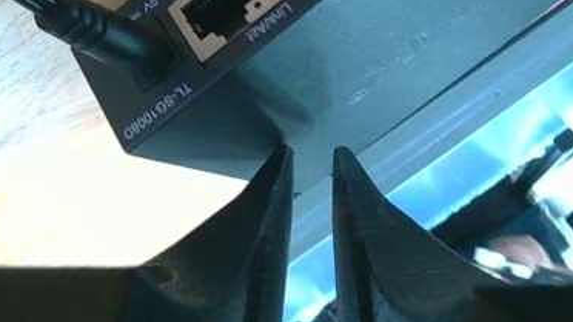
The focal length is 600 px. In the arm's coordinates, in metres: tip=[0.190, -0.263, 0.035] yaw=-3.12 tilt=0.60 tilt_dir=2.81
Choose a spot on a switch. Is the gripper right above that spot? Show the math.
Switch: pixel (427, 8)
Where the gripper would land: (301, 145)
Offset right in the image ≈ 0.032 m
Offset up in the image ≈ 0.034 m
Image right, in the arm's axes = (cos(yaw), sin(yaw)) = (cos(-3.12), sin(-3.12)) = (-1.000, -0.022)
Image up, in the arm's axes = (-sin(yaw), cos(yaw)) = (0.022, -1.000)
Move = offset right · image right + offset up · image up = 0.032 · (-1.000, -0.022) + 0.034 · (0.022, -1.000) = (-0.031, -0.035) m
Goal = tip + move = (0.190, -0.263) + (-0.031, -0.035) = (0.159, -0.298) m
Length of the move = √((-0.031)² + (-0.035)²) = 0.047 m
Lined up (within 0.02 m)? 0.047 ≥ 0.02, so no
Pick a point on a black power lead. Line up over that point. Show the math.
Black power lead: pixel (96, 26)
Where the gripper would land: (301, 145)
Offset right in the image ≈ -0.030 m
Offset up in the image ≈ 0.067 m
Image right, in the arm's axes = (cos(yaw), sin(yaw)) = (cos(-3.12), sin(-3.12)) = (-1.000, -0.022)
Image up, in the arm's axes = (-sin(yaw), cos(yaw)) = (0.022, -1.000)
Move = offset right · image right + offset up · image up = -0.030 · (-1.000, -0.022) + 0.067 · (0.022, -1.000) = (0.031, -0.066) m
Goal = tip + move = (0.190, -0.263) + (0.031, -0.066) = (0.221, -0.329) m
Length of the move = √(0.031² + (-0.066)²) = 0.073 m
Already lined up (within 0.02 m)? 0.073 ≥ 0.02, so no
